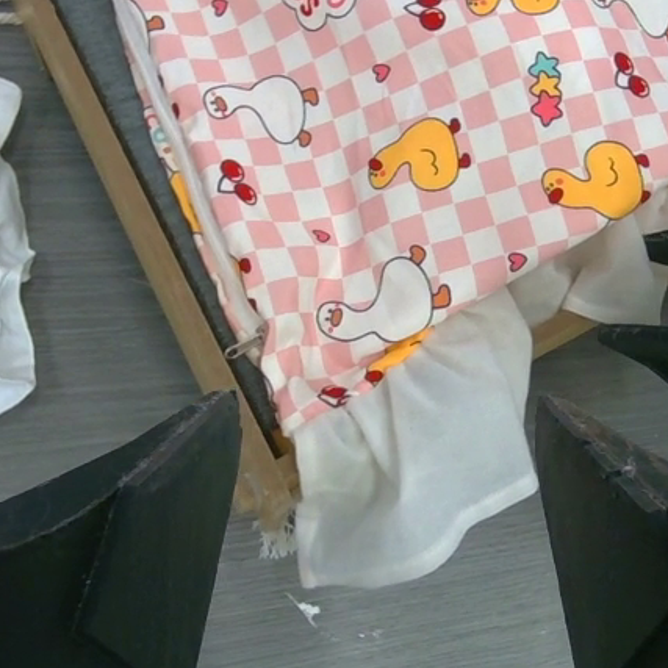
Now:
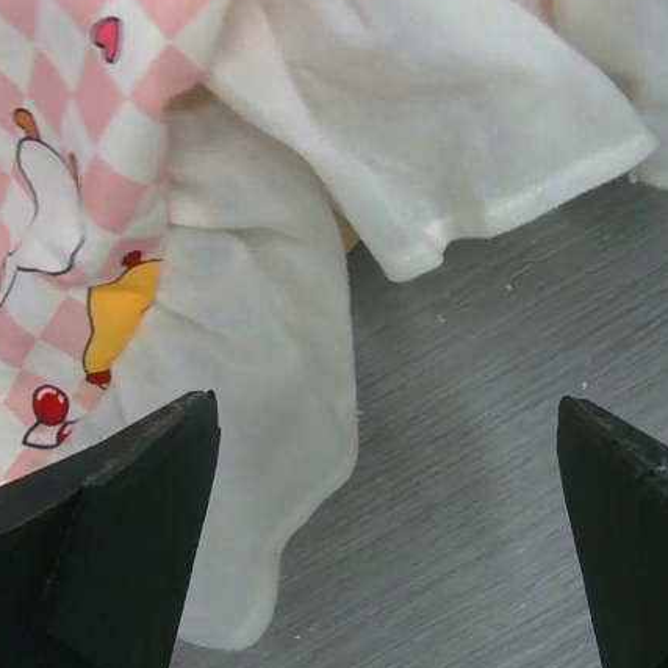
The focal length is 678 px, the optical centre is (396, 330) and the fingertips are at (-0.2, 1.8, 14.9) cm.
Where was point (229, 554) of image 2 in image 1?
[424, 511]
